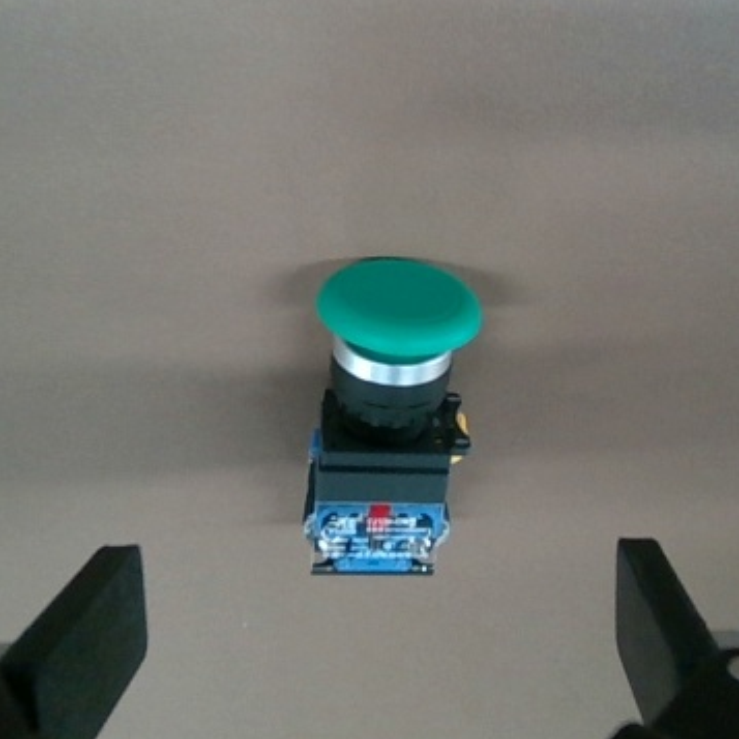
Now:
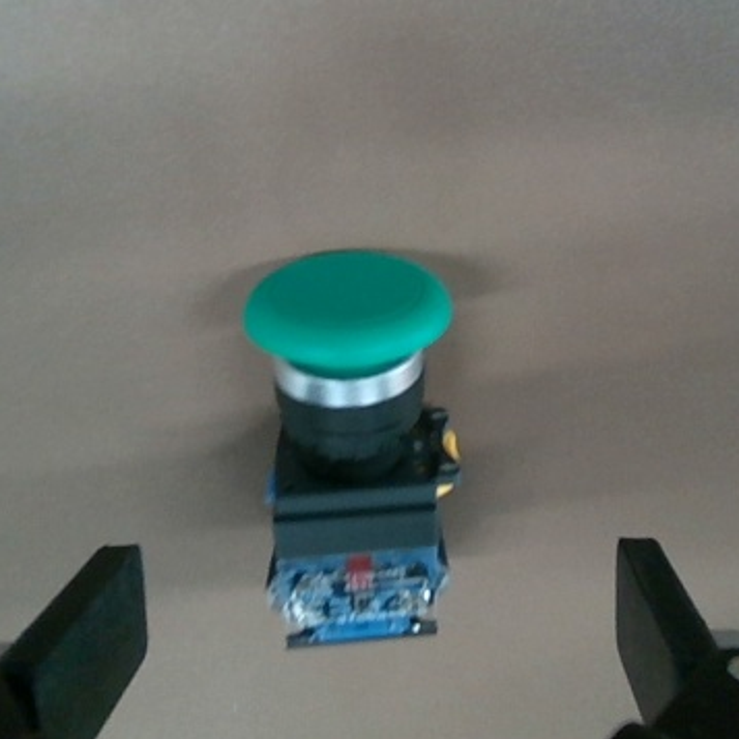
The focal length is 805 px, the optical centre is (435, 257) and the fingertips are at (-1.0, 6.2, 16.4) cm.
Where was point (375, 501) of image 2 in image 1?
[400, 463]
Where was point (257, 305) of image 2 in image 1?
[327, 296]
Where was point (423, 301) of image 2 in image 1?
[459, 311]
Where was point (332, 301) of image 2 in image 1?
[387, 300]
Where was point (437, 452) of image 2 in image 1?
[452, 428]
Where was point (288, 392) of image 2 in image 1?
[343, 366]
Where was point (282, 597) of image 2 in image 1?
[314, 531]
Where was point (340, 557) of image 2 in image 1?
[366, 505]
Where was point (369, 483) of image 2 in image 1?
[398, 447]
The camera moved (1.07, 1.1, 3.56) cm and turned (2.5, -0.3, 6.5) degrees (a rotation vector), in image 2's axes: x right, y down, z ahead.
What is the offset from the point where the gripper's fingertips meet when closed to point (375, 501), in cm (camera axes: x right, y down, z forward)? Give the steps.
Same point in image 1: (400, 463)
Lens distortion: small
Corrected for the turn = (400, 463) rotated by (-2.5, 0.3, -6.5) degrees = (430, 503)
Shift in x = 430 − 375 = 55 px
Pixels from centre = 430 − 435 = -5 px
Depth = (focal length × move right − pixels from centre × move ahead) ÷ shift = (805 × 1.07 − (-5) × 3.56) ÷ 55 = (861.35 − (-17.8)) ÷ 55 = 879.15 ÷ 55 = 16.0 cm
Right of the camera = (x − centre x) × depth ÷ focal length = (375 − 435) × 16.0 ÷ 805 = -1.2 cm
Down from the camera = (y − centre y) × depth ÷ focal length = (501 − 257) × 16.0 ÷ 805 = 4.8 cm
From the fingertips = (right, down, depth) − fingertips = (-1.2, 4.8, 16.0) − (-1.0, 6.2, 16.4) = (-0.2, -1.4, -0.4) cm
Would closing now pinch that exact spot? maybe
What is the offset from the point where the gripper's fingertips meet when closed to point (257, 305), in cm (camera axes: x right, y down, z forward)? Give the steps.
Same point in image 1: (327, 296)
Lens distortion: small
Corrected for the turn = (327, 296) rotated by (-2.5, 0.3, -6.5) degrees = (338, 343)
Shift in x = 338 − 257 = 81 px
Pixels from centre = 338 − 435 = -97 px
Depth = (focal length × move right − pixels from centre × move ahead) ÷ shift = (805 × 1.07 − (-97) × 3.56) ÷ 81 = (861.35 − (-345.32)) ÷ 81 = 1206.67 ÷ 81 = 14.9 cm
Right of the camera = (x − centre x) × depth ÷ focal length = (257 − 435) × 14.9 ÷ 805 = -3.3 cm
Down from the camera = (y − centre y) × depth ÷ focal length = (305 − 257) × 14.9 ÷ 805 = 0.9 cm
From the fingertips = (right, down, depth) − fingertips = (-3.3, 0.9, 14.9) − (-1.0, 6.2, 16.4) = (-2.3, -5.3, -1.5) cm
Would closing now pinch that exact spot? no
